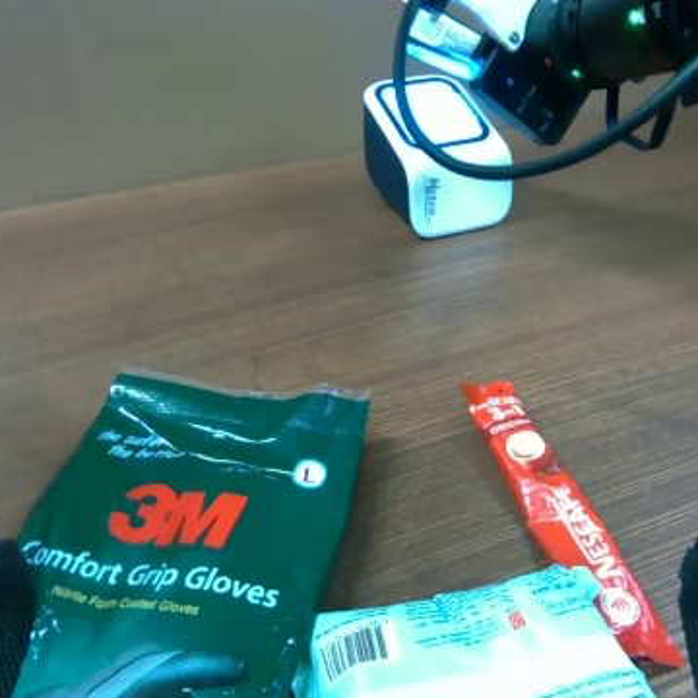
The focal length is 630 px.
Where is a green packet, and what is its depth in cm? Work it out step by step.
Location: (185, 526)
Endpoints: (22, 531), (334, 552)
Span in the image = √((334 − 22)² + (552 − 531)²) = 313 px
Real span ≈ 13.3 cm
Depth = focal length × real span ÷ span in the image = 630 × 13.3 ÷ 313 = 26.8 cm
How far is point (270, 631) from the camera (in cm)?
21.8
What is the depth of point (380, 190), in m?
0.531
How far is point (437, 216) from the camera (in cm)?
47.4
